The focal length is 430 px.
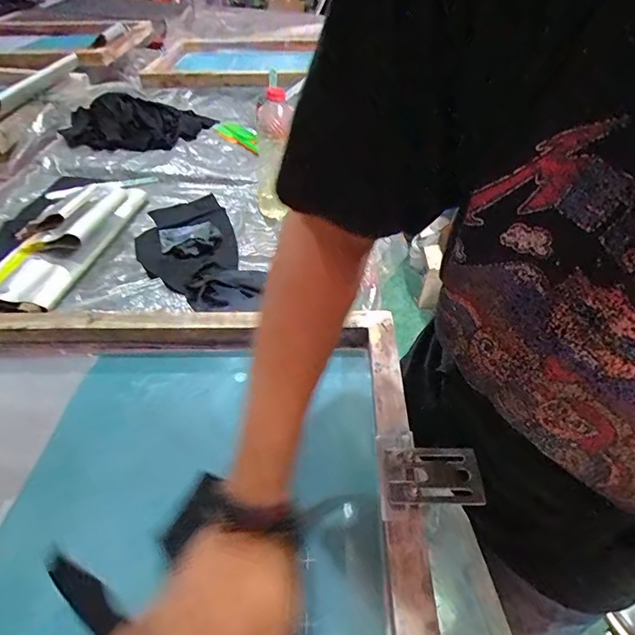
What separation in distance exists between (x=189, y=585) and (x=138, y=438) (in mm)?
203

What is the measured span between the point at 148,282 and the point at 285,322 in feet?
1.40

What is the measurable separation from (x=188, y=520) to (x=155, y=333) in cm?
24.3

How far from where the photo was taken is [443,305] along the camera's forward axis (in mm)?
301

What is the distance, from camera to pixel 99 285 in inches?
27.20

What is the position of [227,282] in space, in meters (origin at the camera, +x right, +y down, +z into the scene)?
(-0.143, -0.056, 0.692)

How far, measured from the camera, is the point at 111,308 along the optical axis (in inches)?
25.76

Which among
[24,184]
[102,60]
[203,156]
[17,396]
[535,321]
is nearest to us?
[535,321]

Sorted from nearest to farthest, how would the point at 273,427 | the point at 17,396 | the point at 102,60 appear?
the point at 273,427, the point at 17,396, the point at 102,60

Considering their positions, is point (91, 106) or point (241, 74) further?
point (241, 74)

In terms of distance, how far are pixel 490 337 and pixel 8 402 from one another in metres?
0.54

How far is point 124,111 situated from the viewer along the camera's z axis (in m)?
1.10

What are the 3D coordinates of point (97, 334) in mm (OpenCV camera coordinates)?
(-281, 21, 554)

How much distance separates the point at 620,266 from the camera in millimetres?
190

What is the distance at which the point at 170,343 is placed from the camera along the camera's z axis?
555 millimetres

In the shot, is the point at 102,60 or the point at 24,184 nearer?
the point at 24,184

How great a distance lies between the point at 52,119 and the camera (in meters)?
1.12

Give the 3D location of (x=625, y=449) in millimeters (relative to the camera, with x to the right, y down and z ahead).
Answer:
(180, 77, 254)

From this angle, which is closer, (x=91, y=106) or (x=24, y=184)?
(x=24, y=184)

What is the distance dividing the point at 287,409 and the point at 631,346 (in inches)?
9.69

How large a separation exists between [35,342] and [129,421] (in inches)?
7.22

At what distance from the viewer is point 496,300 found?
0.849ft

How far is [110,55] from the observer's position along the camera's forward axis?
1366mm
